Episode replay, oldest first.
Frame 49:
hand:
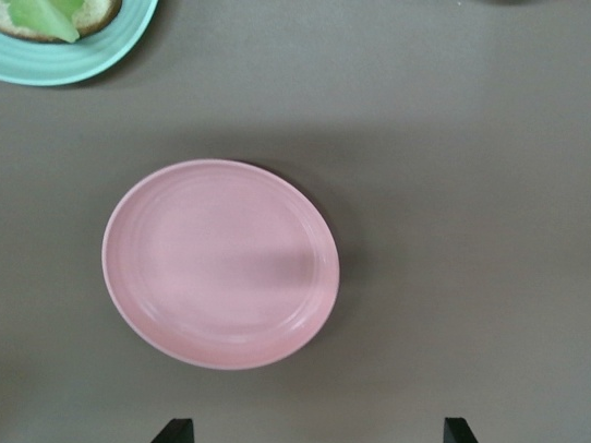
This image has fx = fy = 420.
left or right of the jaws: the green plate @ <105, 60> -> Left
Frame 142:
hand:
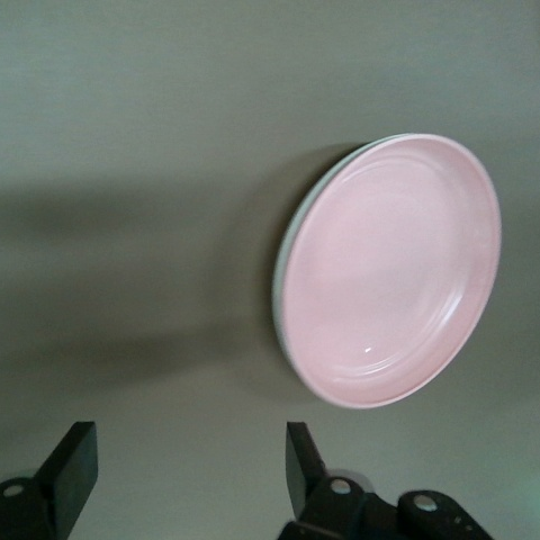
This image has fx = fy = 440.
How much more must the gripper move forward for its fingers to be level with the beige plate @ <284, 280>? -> 4.9 inches
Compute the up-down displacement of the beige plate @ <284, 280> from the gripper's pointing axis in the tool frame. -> Up: 1.9 inches
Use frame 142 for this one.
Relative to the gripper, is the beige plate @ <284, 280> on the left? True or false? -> False
